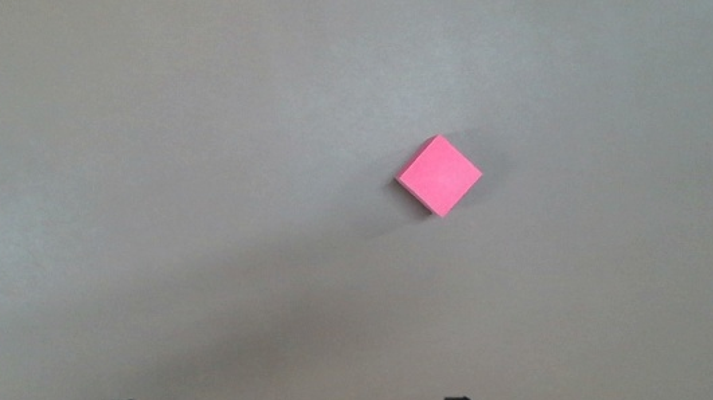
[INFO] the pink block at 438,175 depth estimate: 0.511 metres
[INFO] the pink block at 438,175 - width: 0.062 metres
